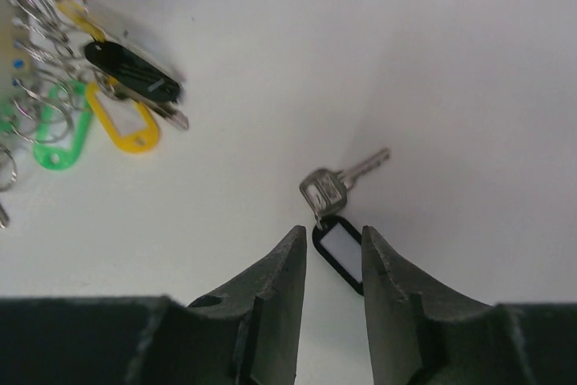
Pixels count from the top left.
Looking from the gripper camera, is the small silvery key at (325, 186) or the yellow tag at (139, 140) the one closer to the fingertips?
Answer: small silvery key
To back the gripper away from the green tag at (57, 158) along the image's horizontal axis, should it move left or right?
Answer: right
